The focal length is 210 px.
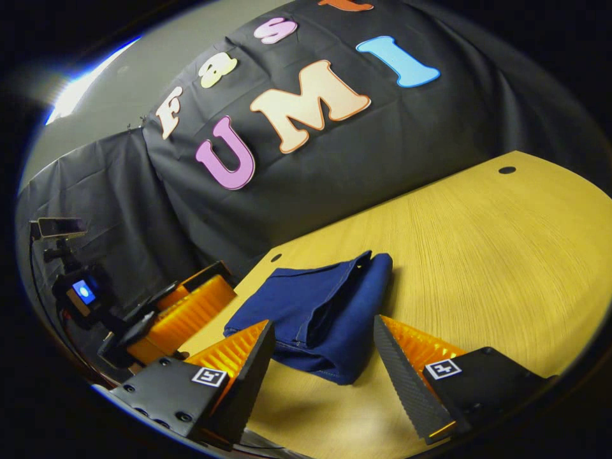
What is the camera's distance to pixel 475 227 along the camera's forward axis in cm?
28.3

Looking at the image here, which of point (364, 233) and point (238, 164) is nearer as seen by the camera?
point (364, 233)

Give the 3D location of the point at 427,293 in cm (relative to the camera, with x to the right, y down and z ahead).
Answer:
(17.2, 10.4, 24.5)

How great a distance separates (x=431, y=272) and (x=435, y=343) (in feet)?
0.76

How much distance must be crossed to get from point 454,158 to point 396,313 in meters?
0.57

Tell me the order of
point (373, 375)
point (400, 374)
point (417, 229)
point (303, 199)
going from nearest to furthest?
point (400, 374) → point (373, 375) → point (417, 229) → point (303, 199)

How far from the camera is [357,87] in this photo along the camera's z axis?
0.50m

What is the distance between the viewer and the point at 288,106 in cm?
62.5

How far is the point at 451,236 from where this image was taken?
0.32 m

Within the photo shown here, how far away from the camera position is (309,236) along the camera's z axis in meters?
0.86

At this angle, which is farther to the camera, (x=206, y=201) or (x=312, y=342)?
(x=206, y=201)

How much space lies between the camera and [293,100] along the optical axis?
605mm

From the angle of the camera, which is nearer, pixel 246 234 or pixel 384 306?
pixel 384 306

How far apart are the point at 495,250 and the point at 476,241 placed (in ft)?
0.16

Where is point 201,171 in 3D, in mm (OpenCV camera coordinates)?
(-565, -354, 966)

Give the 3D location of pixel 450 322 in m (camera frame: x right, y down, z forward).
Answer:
(0.169, 0.125, 0.177)

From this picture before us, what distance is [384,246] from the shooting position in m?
0.44

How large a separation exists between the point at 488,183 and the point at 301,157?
0.62 meters

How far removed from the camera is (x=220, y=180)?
0.94m

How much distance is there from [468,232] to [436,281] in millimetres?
134

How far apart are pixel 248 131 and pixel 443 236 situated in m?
0.81

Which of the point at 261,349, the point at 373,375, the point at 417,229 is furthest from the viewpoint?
the point at 417,229

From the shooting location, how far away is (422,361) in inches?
2.73
